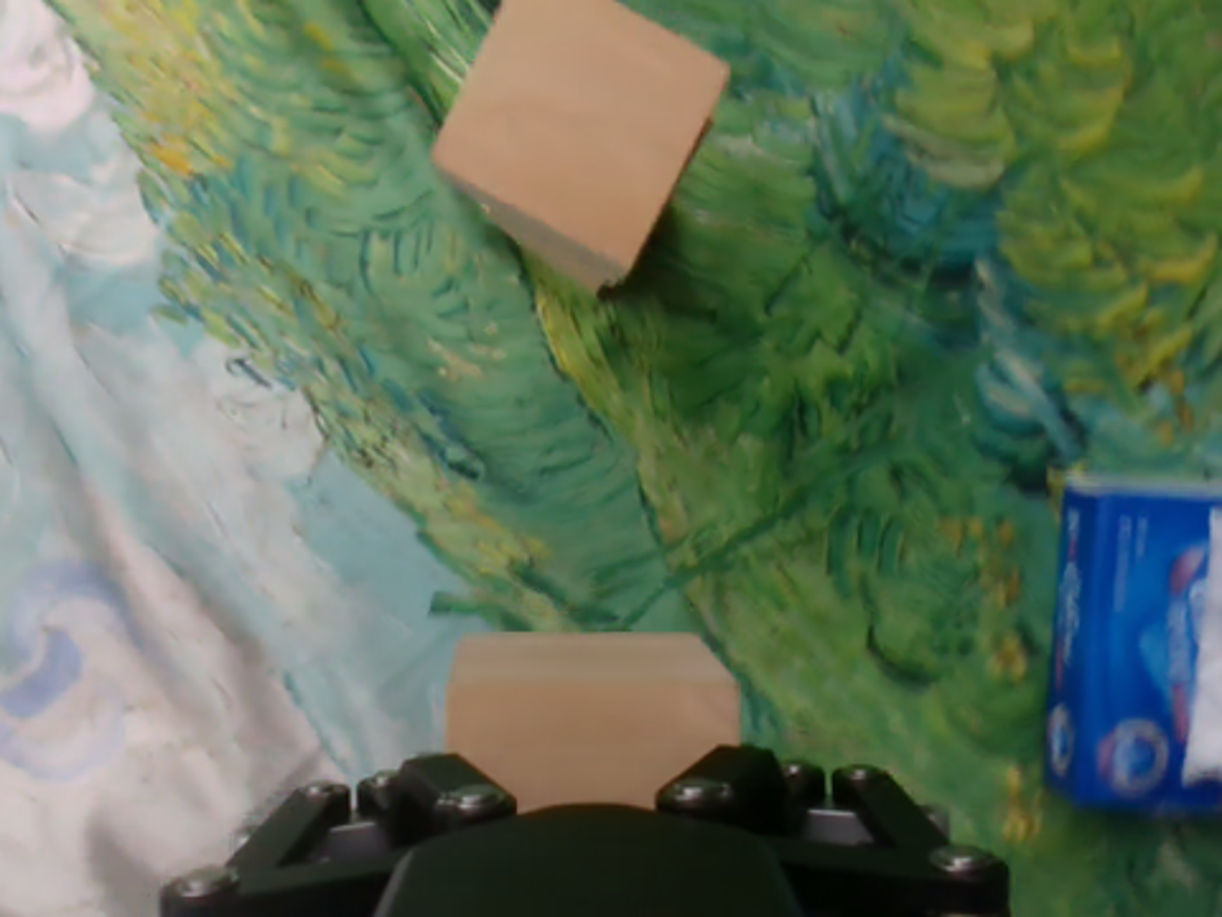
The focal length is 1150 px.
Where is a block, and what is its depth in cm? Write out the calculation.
Position in the image: (579, 118)
Opposite edges: (468, 74), (675, 184)
Size in pixels = sqrt((675 - 468)^2 + (184 - 74)^2) = 234 px
Real size: about 6.1 cm
Distance from the camera = focal length * real size / size in pixels = 1150 * 6.1 / 234 = 30.0 cm
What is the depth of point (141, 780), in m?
0.542
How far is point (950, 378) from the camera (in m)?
0.543
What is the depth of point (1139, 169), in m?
0.538
